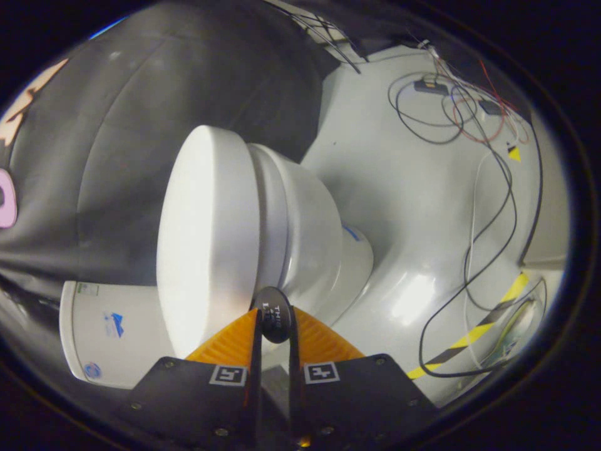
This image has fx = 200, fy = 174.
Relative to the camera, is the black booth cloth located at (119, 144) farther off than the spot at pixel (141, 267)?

No.

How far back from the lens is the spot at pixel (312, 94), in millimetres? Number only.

652

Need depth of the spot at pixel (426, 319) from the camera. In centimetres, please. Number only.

35.5

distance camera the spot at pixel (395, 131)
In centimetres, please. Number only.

50.6

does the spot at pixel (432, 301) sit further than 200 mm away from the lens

Yes.

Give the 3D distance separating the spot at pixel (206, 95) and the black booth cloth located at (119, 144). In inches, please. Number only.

12.0

